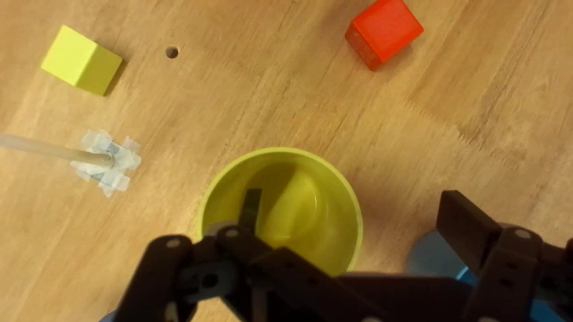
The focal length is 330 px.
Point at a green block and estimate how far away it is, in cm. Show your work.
Location: (78, 61)
Edges: (70, 83), (93, 41)
Span in pixels = sqrt((93 - 70)^2 + (83 - 41)^2) = 48 px
Real span ≈ 3.3 cm
Depth = focal length * real span / span in pixels = 330 * 3.3 / 48 = 22.7 cm
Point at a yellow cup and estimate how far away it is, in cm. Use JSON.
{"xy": [309, 219], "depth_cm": 25.1}
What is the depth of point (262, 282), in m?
0.092
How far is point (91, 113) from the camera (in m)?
0.257
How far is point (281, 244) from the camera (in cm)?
25.3
